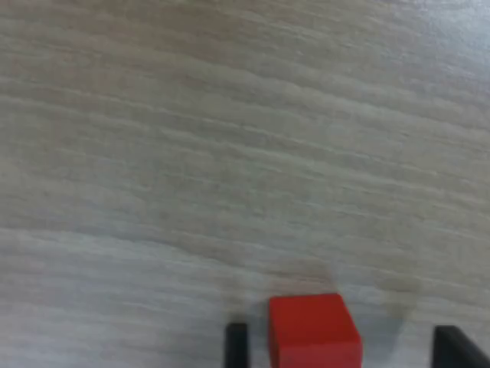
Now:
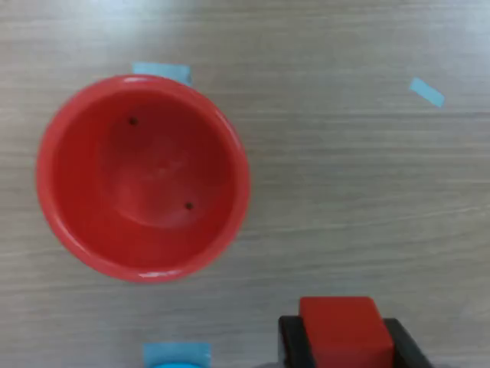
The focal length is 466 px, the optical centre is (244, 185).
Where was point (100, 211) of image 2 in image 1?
out of view
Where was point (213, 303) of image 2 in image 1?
out of view
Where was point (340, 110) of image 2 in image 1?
out of view
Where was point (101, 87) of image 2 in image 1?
out of view
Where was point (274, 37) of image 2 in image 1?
out of view
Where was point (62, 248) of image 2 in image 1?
out of view
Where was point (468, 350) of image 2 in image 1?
[395, 97]
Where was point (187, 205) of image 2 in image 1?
out of view
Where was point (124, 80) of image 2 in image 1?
out of view
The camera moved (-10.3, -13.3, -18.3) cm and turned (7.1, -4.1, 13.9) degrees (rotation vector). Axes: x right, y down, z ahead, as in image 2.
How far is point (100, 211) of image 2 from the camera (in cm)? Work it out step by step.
Match in image 1: out of view, so can't triangulate
Depth ≈ 25.7 cm
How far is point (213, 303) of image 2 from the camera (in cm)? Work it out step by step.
Match in image 1: out of view, so can't triangulate
Depth ≈ 30.5 cm
